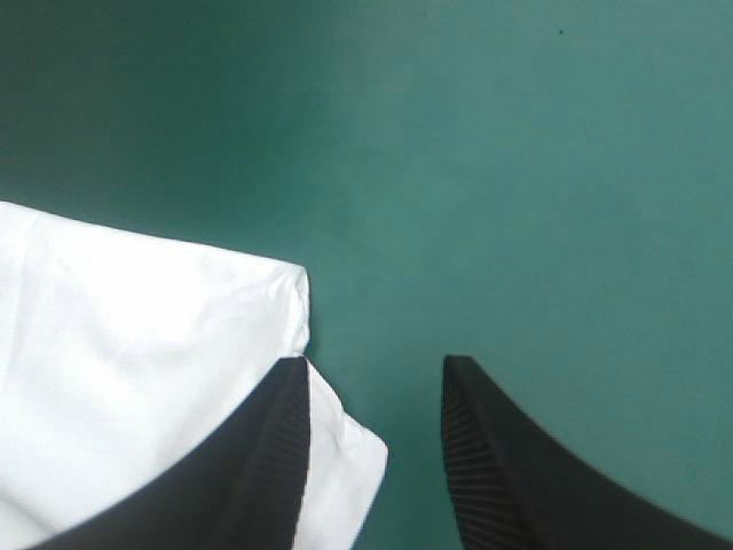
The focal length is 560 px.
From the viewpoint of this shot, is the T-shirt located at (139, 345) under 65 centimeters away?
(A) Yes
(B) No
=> (A) Yes
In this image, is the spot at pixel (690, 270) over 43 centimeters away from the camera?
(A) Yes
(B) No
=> (B) No
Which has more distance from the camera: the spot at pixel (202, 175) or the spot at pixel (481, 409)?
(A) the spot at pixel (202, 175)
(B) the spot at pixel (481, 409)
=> (A) the spot at pixel (202, 175)
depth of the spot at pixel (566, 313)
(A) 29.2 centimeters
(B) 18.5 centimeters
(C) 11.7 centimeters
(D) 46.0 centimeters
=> (A) 29.2 centimeters
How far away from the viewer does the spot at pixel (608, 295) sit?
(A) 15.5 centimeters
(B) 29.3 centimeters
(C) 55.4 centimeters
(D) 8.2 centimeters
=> (B) 29.3 centimeters
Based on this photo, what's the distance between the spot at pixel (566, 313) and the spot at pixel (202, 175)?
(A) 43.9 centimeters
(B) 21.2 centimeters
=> (B) 21.2 centimeters
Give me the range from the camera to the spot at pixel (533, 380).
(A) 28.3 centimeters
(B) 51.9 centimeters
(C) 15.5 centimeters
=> (A) 28.3 centimeters
